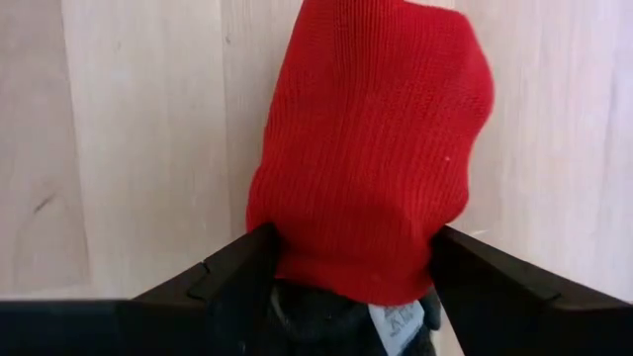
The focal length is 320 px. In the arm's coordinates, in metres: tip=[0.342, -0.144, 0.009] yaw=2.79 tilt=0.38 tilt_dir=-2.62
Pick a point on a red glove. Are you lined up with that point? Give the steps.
Red glove: at (371, 148)
Where the gripper would land: (349, 234)
Gap right in the image: about -0.003 m
Gap up in the image: about 0.029 m
Image right, in the arm's axes = (cos(yaw), sin(yaw)) = (cos(2.79), sin(2.79)) = (-0.939, 0.344)
Image up, in the arm's axes = (-sin(yaw), cos(yaw)) = (-0.344, -0.939)
Move = gap right * image right + gap up * image up = -0.003 * (-0.939, 0.344) + 0.029 * (-0.344, -0.939) = (-0.007, -0.028) m
New position = tip + move = (0.342, -0.144) + (-0.007, -0.028) = (0.335, -0.172) m
Length of the move = sqrt((-0.007)^2 + (-0.028)^2) = 0.029 m
Lined up (within 0.02 m)? 0.029 >= 0.02, so no
